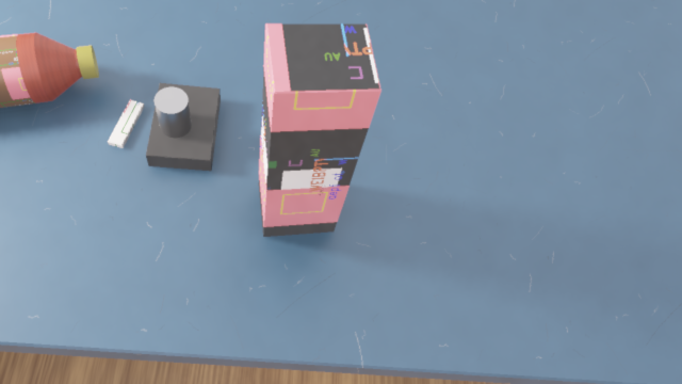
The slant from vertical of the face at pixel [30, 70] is 46°.
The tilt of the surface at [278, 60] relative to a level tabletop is 0°.
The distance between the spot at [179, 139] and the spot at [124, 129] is 2 inches.
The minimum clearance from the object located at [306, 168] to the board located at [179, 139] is 2 inches.
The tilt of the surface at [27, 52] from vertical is 76°.
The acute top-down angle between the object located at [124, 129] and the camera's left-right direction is 77°.
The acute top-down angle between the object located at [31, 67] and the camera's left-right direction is 16°.
